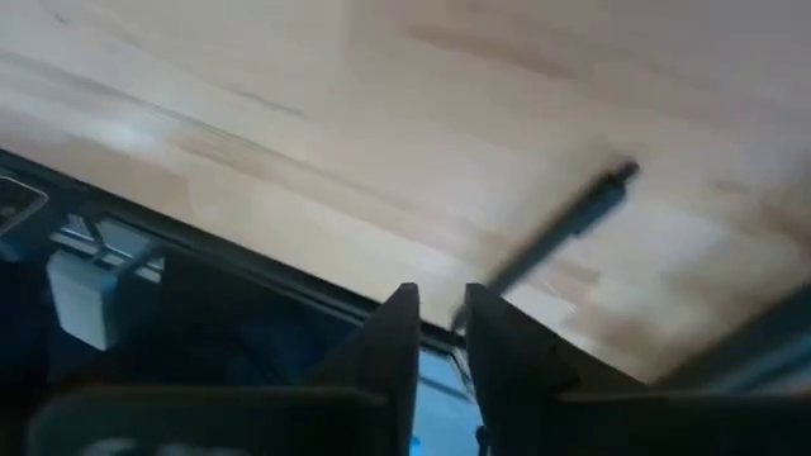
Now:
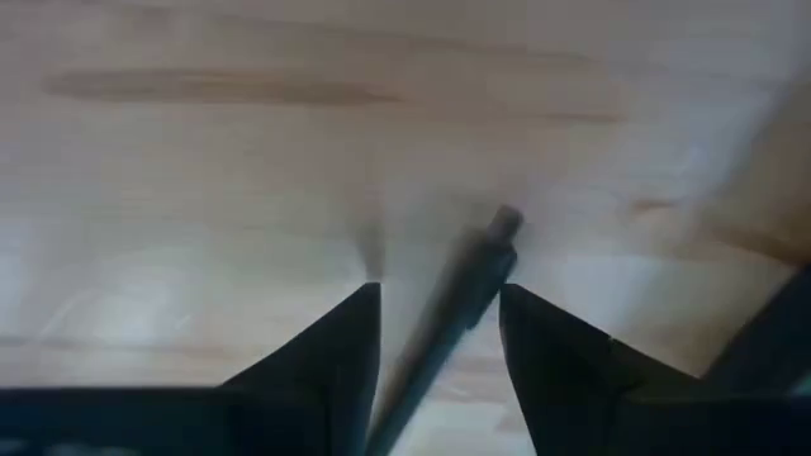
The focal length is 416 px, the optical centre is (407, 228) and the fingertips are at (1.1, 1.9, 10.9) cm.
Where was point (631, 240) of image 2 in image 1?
[710, 209]
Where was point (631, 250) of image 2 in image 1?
[708, 216]
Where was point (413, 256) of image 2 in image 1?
[557, 175]
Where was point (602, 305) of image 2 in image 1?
[675, 249]
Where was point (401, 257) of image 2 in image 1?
[549, 174]
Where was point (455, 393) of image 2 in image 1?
[546, 285]
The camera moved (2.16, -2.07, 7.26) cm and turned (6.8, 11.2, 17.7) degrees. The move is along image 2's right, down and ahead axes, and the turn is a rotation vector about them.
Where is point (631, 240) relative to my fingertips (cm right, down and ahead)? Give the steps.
Match in image 1: (710, 209)
Lens distortion: small
With the camera's turn undone = (710, 209) rotated by (-6.8, -11.2, -17.7) degrees = (589, 188)
Parallax in y = 188 - 240 = -52 px
Pixels from centre = 188 - 228 = -40 px
Depth = (focal length · move down - pixels from centre · move ahead) / parallax = (416 · (-2.07) - (-40) · 7.26) / (-52) = (-861.12 - (-290.4)) / (-52) = -570.72 / (-52) = 11.0 cm
Right of the camera = (x - centre x) · depth / focal length = (631 - 407) · 11.0 / 416 = 5.9 cm
Down from the camera = (y - centre y) · depth / focal length = (240 - 228) · 11.0 / 416 = 0.3 cm
Offset = (right, down, depth) - fingertips = (5.9, 0.3, 11.0) - (1.1, 1.9, 10.9) = (4.8, -1.6, 0.1) cm
Between the fingers? maybe
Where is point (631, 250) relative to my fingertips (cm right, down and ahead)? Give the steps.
Match in image 1: (708, 216)
Lens distortion: small
With the camera's turn undone = (708, 216) rotated by (-6.8, -11.2, -17.7) degrees = (589, 194)
Parallax in y = 194 - 250 = -56 px
Pixels from centre = 194 - 228 = -34 px
Depth = (focal length · move down - pixels from centre · move ahead) / parallax = (416 · (-2.07) - (-34) · 7.26) / (-56) = (-861.12 - (-246.84)) / (-56) = -614.28 / (-56) = 11.0 cm
Right of the camera = (x - centre x) · depth / focal length = (631 - 407) · 11.0 / 416 = 5.9 cm
Down from the camera = (y - centre y) · depth / focal length = (250 - 228) · 11.0 / 416 = 0.6 cm
Offset = (right, down, depth) - fingertips = (5.9, 0.6, 11.0) - (1.1, 1.9, 10.9) = (4.8, -1.3, 0.1) cm
Between the fingers? maybe
